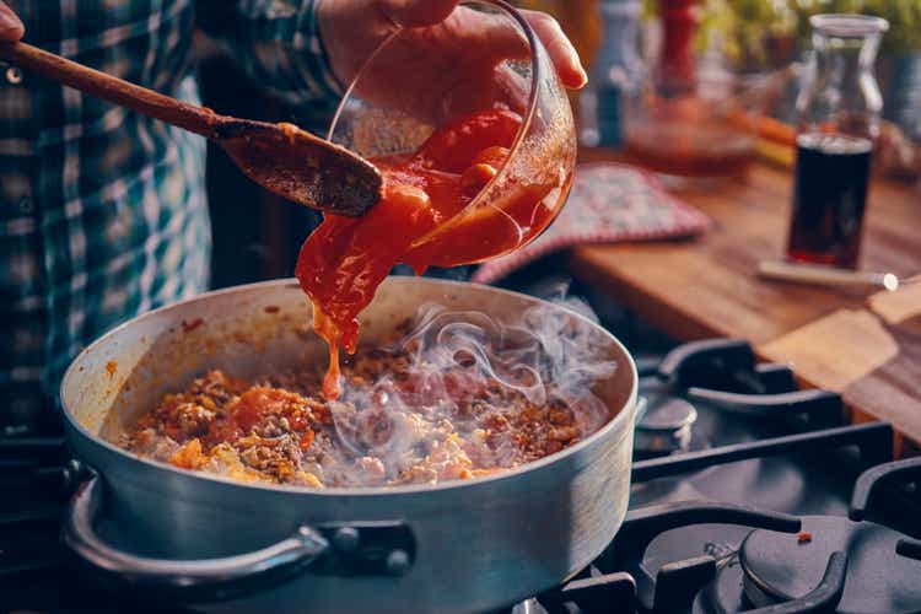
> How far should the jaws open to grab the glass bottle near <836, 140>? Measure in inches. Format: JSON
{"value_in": 2.3}
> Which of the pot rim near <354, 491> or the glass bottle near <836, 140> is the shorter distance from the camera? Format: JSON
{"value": "pot rim"}
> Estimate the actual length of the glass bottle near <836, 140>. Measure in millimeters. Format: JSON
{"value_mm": 192}
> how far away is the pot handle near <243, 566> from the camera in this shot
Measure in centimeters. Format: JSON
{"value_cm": 65.9}
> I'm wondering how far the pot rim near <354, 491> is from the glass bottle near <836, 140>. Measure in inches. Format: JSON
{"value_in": 25.1}
